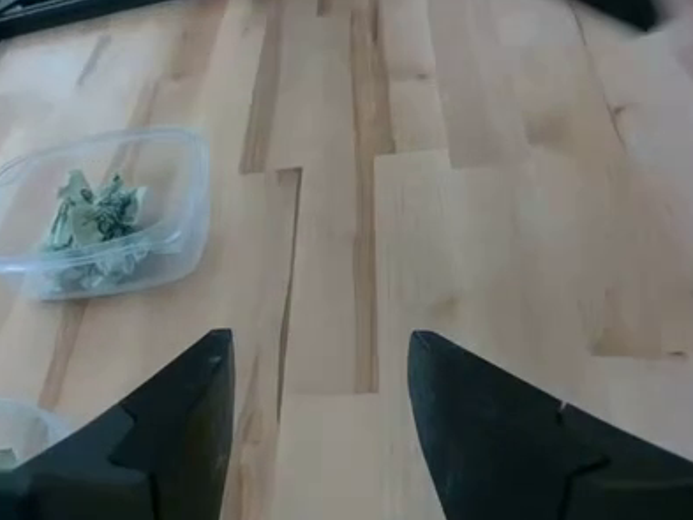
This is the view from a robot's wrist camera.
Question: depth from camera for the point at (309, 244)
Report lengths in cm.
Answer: 31.3 cm.

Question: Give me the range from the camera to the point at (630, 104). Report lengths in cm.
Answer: 33.9 cm.

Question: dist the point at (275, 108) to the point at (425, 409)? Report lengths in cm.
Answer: 33.3 cm.

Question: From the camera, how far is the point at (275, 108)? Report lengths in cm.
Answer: 39.8 cm.

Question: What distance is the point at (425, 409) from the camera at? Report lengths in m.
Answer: 0.098 m.

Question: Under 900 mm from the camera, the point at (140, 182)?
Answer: Yes.

